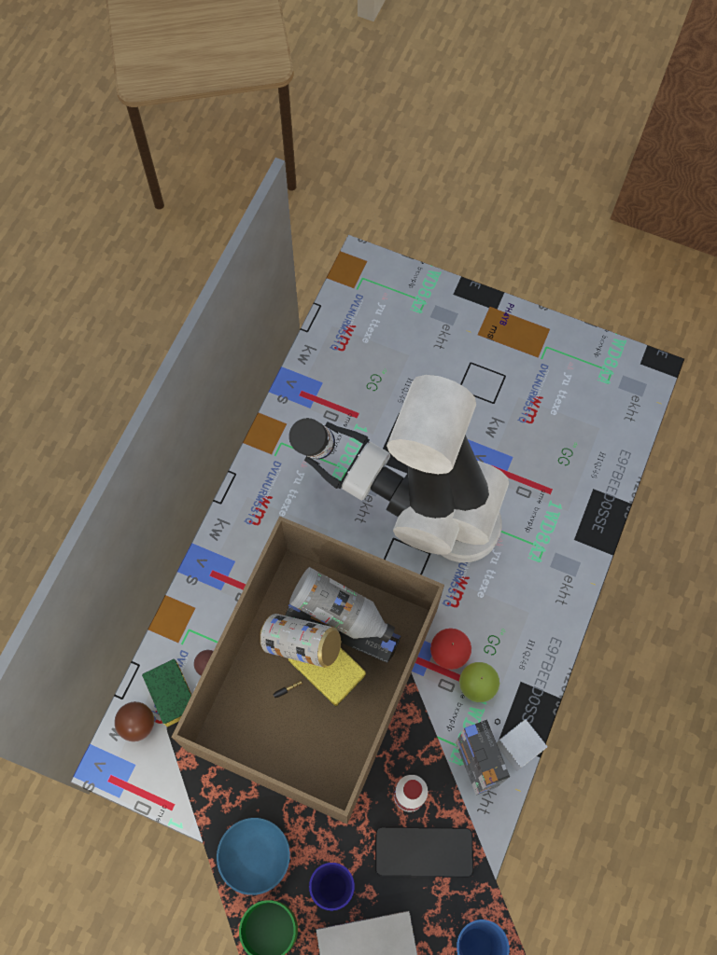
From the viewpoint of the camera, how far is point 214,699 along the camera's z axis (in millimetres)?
1912

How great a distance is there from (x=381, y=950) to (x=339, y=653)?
0.467 m

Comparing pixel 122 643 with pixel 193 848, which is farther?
pixel 193 848

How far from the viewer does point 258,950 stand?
1.773 meters

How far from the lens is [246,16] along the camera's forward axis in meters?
2.804

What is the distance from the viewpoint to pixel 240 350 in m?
2.348

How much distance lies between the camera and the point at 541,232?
10.223 feet

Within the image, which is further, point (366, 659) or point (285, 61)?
point (285, 61)

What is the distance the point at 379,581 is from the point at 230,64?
1.494m

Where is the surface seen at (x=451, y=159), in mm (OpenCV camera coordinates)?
(269, -921, 3204)

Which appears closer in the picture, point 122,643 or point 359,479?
point 359,479

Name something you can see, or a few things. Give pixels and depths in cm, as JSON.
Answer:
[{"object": "bottle", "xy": [312, 438], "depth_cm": 179.8}, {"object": "box", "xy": [482, 757], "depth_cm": 172.5}]

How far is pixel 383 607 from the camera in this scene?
1.979 meters

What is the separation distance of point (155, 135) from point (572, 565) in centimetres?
194.6

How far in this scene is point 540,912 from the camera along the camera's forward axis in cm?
247.1

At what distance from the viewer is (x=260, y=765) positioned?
1.879 metres

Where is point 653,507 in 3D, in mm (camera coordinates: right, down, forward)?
(751, 77, 2820)

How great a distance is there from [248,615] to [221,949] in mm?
966
